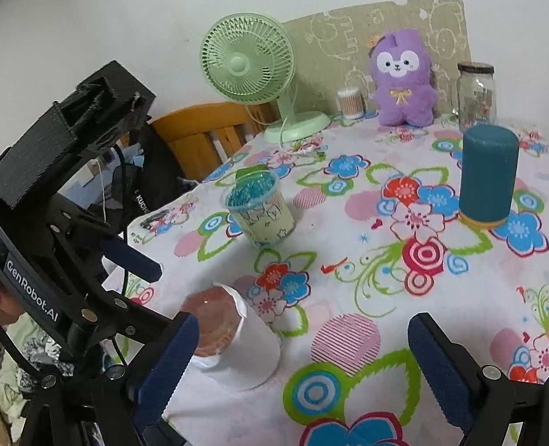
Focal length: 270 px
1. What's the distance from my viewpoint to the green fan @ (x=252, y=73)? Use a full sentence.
The z-distance from the camera to the green fan @ (x=252, y=73) is 0.485 metres.
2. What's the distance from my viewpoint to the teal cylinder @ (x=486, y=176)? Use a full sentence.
The z-distance from the camera to the teal cylinder @ (x=486, y=176) is 0.198 metres.
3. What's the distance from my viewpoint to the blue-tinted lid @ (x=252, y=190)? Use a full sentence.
The z-distance from the camera to the blue-tinted lid @ (x=252, y=190) is 0.358 metres.
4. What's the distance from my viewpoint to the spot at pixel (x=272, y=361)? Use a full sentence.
The z-distance from the camera to the spot at pixel (x=272, y=361) is 0.197 metres.
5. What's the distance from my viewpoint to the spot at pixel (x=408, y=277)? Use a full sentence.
The z-distance from the camera to the spot at pixel (x=408, y=277) is 0.230 metres.
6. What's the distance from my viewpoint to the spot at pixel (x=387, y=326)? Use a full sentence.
The z-distance from the camera to the spot at pixel (x=387, y=326) is 0.201 metres.
